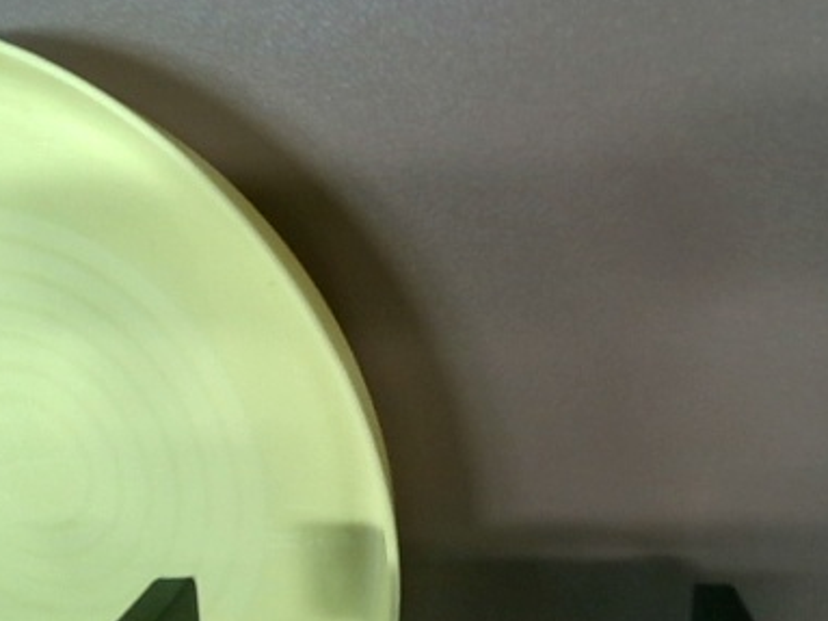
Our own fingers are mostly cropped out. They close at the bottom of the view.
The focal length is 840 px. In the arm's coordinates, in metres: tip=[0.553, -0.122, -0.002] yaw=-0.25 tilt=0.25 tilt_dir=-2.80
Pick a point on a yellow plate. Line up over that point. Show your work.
Yellow plate: at (87, 392)
Going straight down, the gripper lands at: (457, 598)
Offset right in the picture ≈ -0.076 m
Offset up in the picture ≈ 0.038 m
Picture right, in the arm's axes = (cos(yaw), sin(yaw)) = (cos(-0.25), sin(-0.25)) = (0.969, -0.247)
Picture up, in the arm's axes = (-sin(yaw), cos(yaw)) = (0.247, 0.969)
Move = offset right × picture right + offset up × picture up = -0.076 × (0.969, -0.247) + 0.038 × (0.247, 0.969) = (-0.064, 0.056) m
New position = tip + move = (0.553, -0.122) + (-0.064, 0.056) = (0.489, -0.066) m
Length of the move = √((-0.064)² + 0.056²) = 0.085 m
Lined up before the move (within 0.02 m)? 0.085 ≥ 0.02, so no
